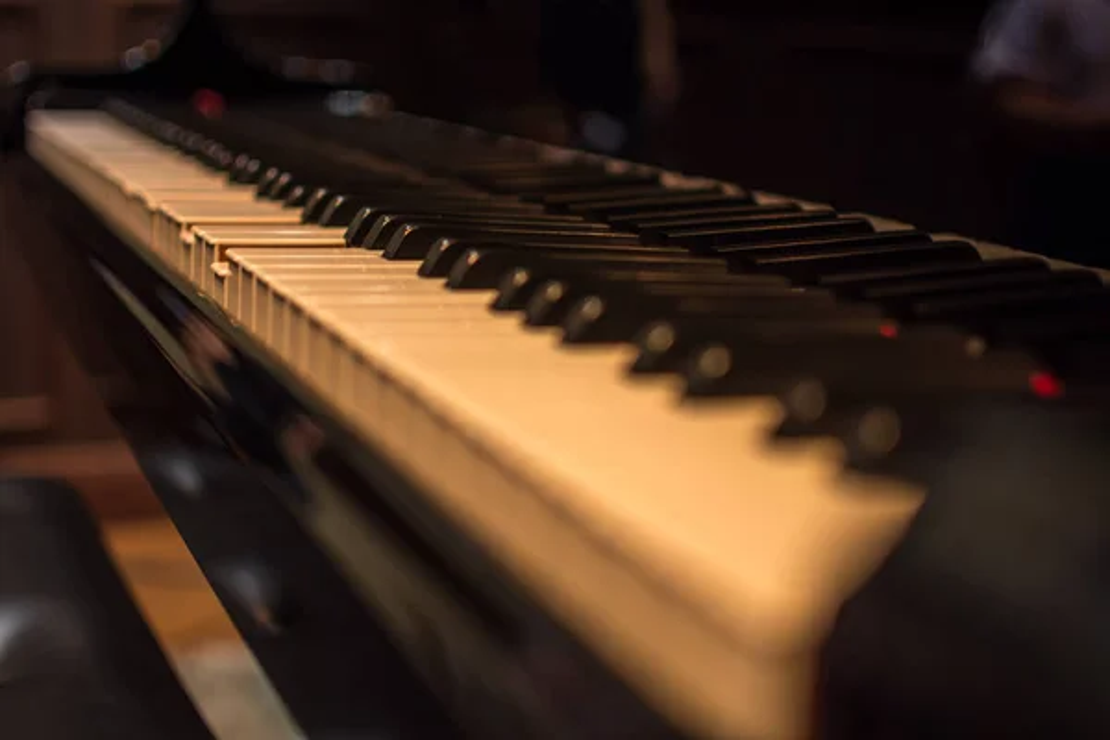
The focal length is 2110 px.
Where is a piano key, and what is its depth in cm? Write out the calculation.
Pixel: (837, 363)
Opposite edges: (689, 367), (1025, 367)
Span in pixels = 1025 - 689 = 336 px
Physical span ≈ 8.5 cm
Depth = focal length * physical span / span in pixels = 2110 * 8.5 / 336 = 53.4 cm
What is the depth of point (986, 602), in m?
0.392
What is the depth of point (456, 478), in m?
0.508
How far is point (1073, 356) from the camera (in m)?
0.564
